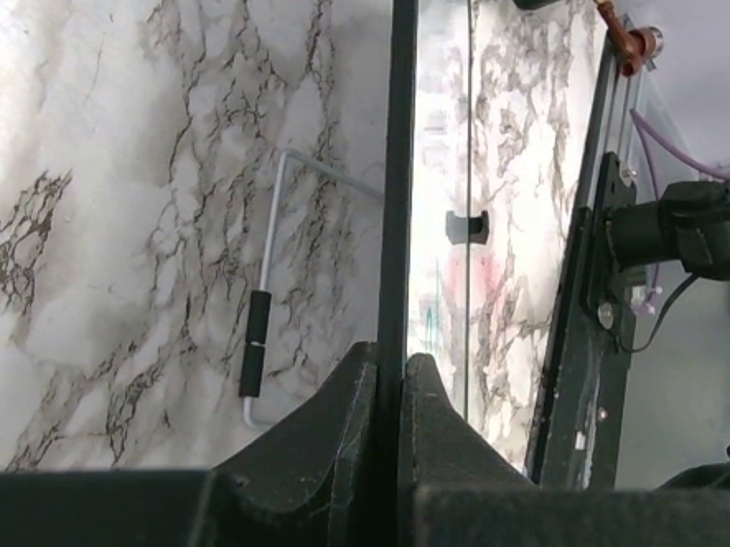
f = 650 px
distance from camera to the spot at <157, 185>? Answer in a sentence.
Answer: The image puts the spot at <157, 185> at a depth of 30.4 cm.
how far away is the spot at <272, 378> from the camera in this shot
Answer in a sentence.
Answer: Measured from the camera, the spot at <272, 378> is 33.3 cm away.
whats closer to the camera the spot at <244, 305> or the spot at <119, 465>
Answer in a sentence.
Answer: Out of the spot at <244, 305> and the spot at <119, 465>, closest to the camera is the spot at <119, 465>.
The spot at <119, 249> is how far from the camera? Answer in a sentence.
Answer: The z-distance from the camera to the spot at <119, 249> is 28.7 cm.
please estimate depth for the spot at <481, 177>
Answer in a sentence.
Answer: The estimated depth of the spot at <481, 177> from the camera is 49.8 cm.
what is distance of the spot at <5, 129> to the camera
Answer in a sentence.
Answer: The distance from the camera to the spot at <5, 129> is 26.1 cm.
